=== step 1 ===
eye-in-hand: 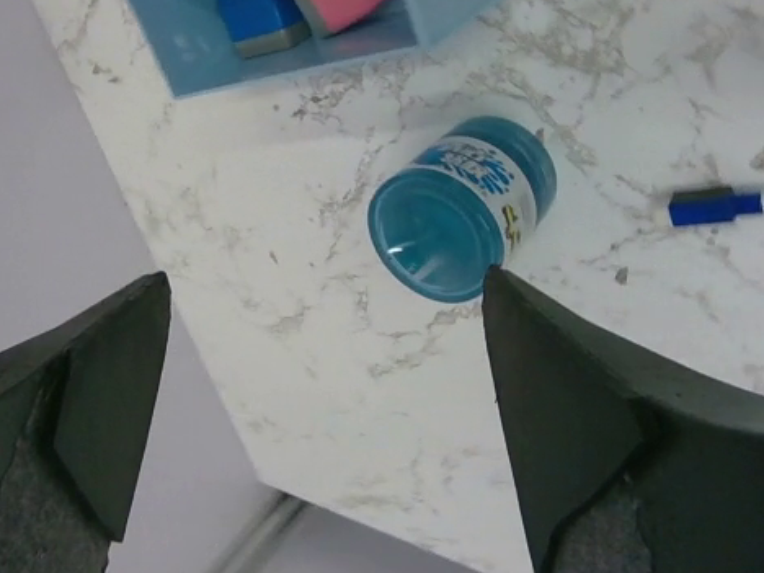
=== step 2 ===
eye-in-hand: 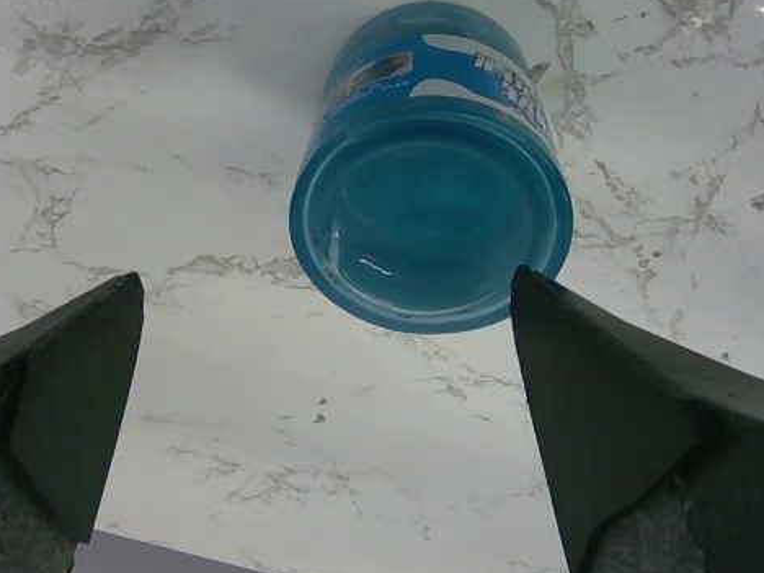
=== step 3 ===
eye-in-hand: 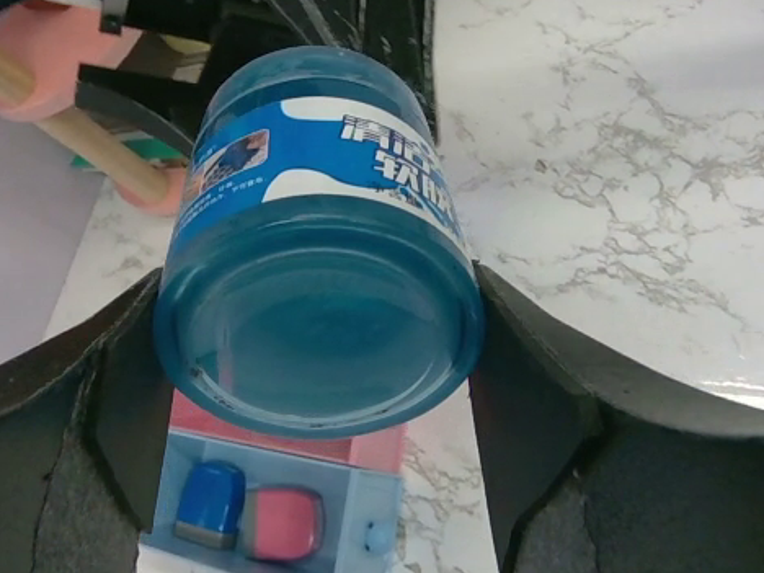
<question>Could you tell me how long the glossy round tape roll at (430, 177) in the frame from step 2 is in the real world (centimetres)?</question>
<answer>8.9</answer>
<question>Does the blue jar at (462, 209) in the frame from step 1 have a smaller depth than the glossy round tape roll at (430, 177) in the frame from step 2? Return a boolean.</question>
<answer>False</answer>
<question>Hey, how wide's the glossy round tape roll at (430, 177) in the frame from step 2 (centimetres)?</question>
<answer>6.0</answer>
